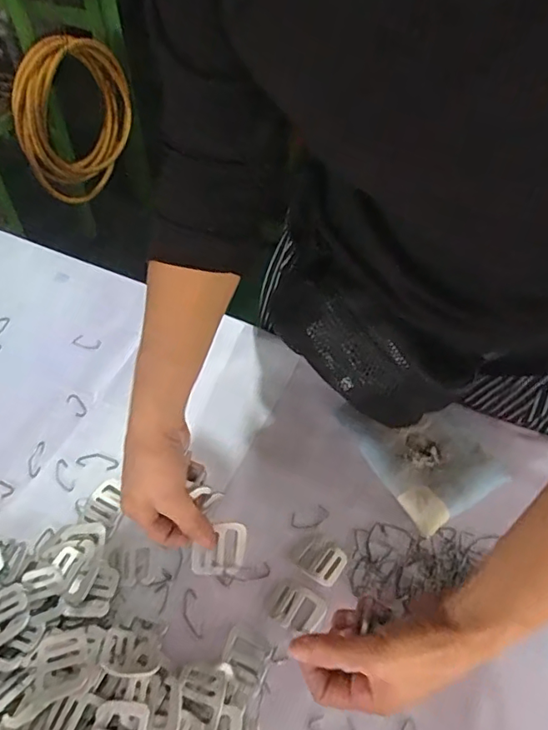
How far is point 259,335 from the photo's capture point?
670 millimetres

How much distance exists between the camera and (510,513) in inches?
20.94

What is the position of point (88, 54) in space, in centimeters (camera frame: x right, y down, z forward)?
(-49.7, -83.4, 139.1)

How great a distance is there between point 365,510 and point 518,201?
12.85 inches

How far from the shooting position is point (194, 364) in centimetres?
41.3

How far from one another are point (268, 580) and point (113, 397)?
0.27m

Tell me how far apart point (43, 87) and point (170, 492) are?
1304mm

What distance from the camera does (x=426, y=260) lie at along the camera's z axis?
0.37 metres

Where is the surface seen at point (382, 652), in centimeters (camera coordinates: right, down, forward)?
(6.5, 17.4, 32.3)

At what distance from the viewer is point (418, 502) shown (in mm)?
516

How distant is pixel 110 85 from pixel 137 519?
1445 millimetres

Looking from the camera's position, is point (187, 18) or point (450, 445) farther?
point (450, 445)

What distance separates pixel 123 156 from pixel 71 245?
32.8 centimetres

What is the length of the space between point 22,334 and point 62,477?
0.22m

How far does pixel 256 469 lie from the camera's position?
0.56m

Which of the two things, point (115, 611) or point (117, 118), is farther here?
point (117, 118)

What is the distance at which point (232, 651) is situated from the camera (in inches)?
17.82

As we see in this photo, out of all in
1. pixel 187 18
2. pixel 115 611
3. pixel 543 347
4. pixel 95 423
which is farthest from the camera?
pixel 95 423

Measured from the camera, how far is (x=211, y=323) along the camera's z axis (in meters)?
0.41

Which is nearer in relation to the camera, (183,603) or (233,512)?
(183,603)

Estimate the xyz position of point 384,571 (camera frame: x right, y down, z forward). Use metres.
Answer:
(0.103, 0.194, 0.502)

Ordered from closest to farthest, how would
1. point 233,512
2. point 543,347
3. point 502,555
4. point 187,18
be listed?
point 187,18, point 502,555, point 543,347, point 233,512

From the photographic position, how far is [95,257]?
1.65 meters
